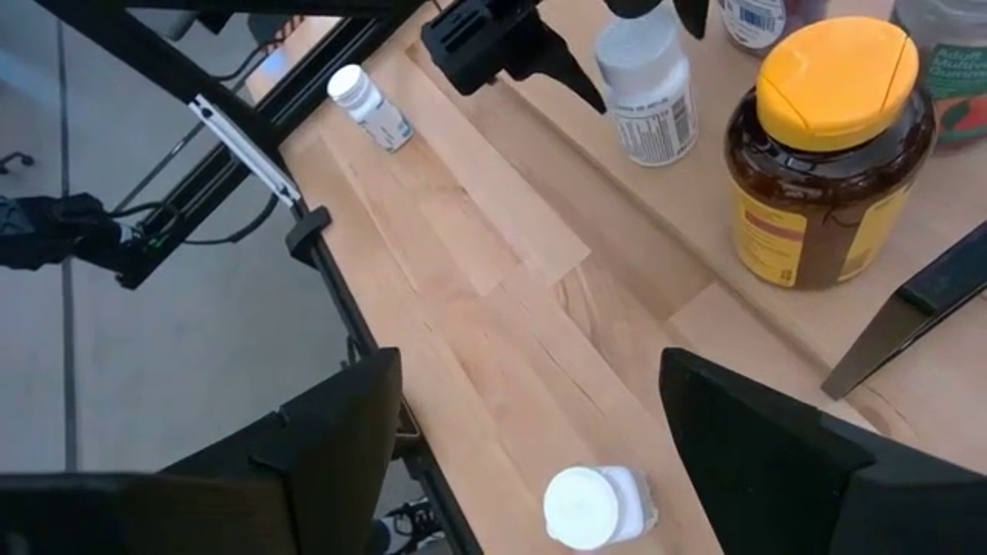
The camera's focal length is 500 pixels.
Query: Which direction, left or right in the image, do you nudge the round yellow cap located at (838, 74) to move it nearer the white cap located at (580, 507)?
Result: left
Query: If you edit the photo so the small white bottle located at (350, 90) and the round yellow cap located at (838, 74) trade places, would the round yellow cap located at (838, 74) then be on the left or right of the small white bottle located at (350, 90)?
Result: left
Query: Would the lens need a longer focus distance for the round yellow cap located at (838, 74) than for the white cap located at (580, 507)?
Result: no
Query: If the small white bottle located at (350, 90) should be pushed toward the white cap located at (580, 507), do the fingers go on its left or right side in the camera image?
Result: left
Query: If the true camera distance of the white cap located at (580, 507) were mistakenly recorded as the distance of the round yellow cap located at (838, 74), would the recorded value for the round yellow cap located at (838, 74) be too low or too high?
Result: too high
